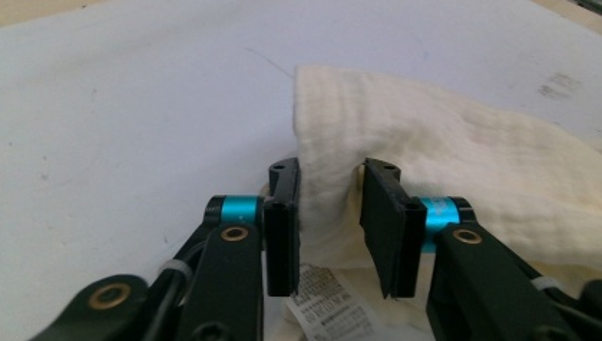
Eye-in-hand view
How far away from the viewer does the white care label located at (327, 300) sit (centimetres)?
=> 13.8
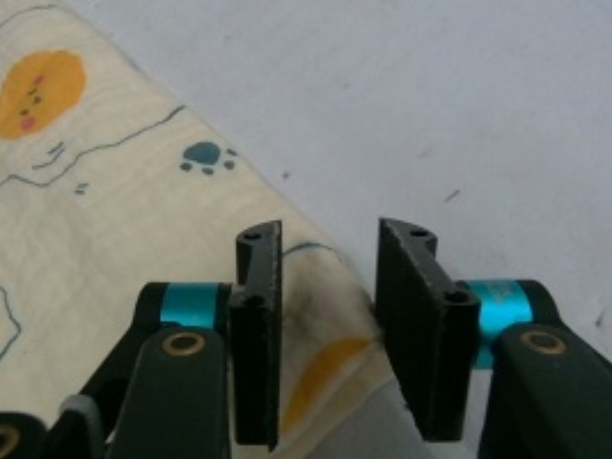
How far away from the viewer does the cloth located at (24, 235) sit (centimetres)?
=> 14.1
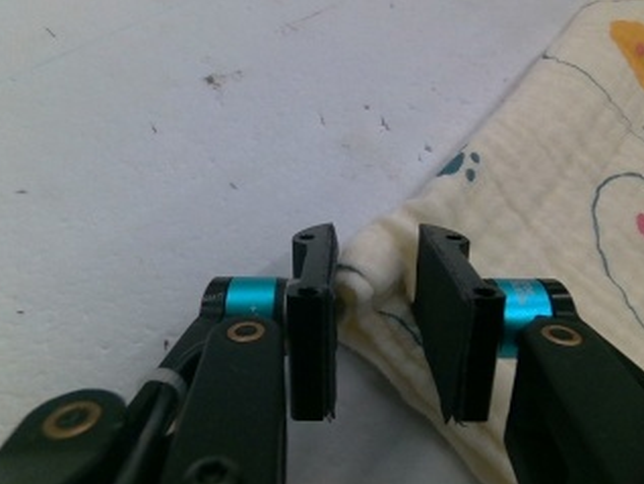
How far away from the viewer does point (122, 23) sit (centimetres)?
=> 15.7
